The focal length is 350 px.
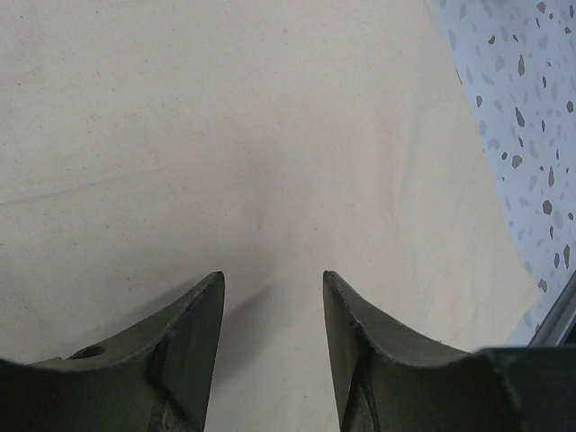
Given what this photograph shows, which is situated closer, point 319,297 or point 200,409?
point 200,409

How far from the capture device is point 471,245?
0.278 meters

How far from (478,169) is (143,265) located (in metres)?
0.265

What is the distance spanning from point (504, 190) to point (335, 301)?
0.272 m

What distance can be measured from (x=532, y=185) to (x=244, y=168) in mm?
310

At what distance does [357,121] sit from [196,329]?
164mm

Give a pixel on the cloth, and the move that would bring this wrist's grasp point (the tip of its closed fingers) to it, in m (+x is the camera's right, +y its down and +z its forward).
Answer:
(225, 136), offset (-0.025, -0.064, 0.021)

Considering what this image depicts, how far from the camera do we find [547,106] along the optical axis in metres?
0.368

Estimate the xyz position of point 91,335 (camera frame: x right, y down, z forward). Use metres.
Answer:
(-0.079, 0.045, 0.135)

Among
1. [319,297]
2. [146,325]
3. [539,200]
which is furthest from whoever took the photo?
[539,200]

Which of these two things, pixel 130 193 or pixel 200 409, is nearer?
pixel 200 409

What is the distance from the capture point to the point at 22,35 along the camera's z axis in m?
0.127

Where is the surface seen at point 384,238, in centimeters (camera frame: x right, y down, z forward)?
(5.8, 1.3, 22.5)

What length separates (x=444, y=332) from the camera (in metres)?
0.255

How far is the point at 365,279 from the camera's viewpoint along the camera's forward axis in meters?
0.214

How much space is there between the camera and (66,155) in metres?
0.133

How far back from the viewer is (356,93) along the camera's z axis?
0.217m

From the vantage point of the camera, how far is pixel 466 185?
277 millimetres
